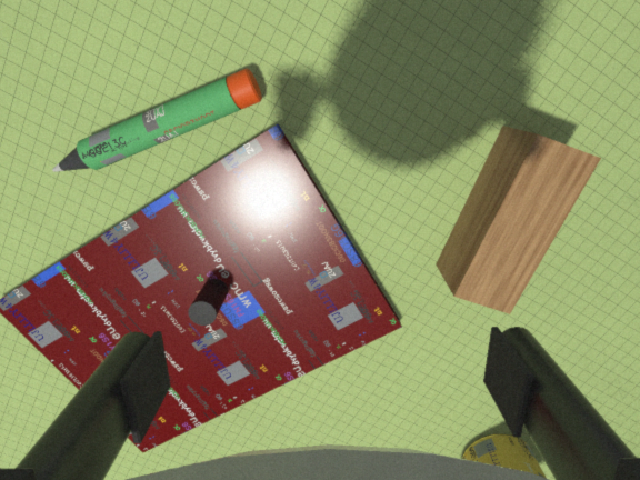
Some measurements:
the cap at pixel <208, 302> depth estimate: 0.220 m
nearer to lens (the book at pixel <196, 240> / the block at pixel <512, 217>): The block
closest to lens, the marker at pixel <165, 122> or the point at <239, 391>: The marker at pixel <165, 122>
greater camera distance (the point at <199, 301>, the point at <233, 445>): The point at <233, 445>
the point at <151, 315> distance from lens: 0.256 m
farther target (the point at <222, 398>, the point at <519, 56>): The point at <222, 398>
